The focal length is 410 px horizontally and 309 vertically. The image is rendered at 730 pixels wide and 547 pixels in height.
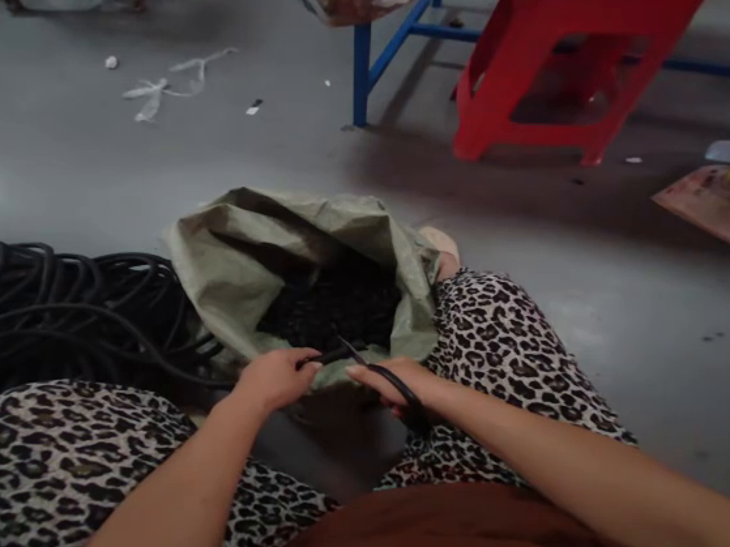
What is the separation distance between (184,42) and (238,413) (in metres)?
1.682

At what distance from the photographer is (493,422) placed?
341 millimetres

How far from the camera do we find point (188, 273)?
0.579 meters

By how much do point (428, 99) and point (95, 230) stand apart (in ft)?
3.454

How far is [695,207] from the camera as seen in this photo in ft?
3.357

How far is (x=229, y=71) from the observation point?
1.274 m

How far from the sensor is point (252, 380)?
1.323ft

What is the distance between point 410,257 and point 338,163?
64.4 centimetres

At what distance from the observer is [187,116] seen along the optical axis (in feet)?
3.851

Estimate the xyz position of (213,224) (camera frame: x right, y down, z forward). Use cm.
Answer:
(-26.0, -11.1, 68.9)

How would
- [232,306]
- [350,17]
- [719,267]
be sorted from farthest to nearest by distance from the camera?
1. [719,267]
2. [350,17]
3. [232,306]

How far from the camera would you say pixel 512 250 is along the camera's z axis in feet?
3.151

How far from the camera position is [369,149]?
1127 mm

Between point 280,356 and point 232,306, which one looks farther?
point 232,306

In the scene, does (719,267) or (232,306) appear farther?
(719,267)

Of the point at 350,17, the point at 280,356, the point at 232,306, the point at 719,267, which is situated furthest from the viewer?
the point at 719,267

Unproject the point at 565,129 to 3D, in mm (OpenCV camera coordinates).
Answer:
(479, -461, 1011)

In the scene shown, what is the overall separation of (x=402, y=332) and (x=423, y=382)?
0.797 ft

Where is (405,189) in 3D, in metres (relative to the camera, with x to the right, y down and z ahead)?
(0.102, -0.292, 1.070)

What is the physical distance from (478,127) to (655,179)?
49.2 cm

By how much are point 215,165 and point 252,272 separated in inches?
25.19

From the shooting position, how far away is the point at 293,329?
0.705m
